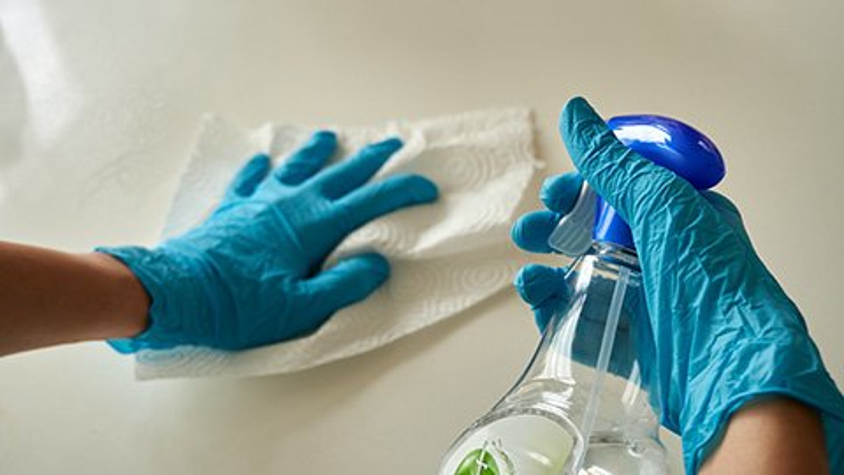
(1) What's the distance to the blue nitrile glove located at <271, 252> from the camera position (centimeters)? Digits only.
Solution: 81.3
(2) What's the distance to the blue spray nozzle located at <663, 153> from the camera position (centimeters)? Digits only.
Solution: 61.7
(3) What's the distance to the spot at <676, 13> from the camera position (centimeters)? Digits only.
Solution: 88.5
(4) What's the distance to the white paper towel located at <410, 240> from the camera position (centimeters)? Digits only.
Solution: 82.2
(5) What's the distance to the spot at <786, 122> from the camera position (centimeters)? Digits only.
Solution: 82.4
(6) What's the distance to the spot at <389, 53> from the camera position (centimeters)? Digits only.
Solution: 92.5
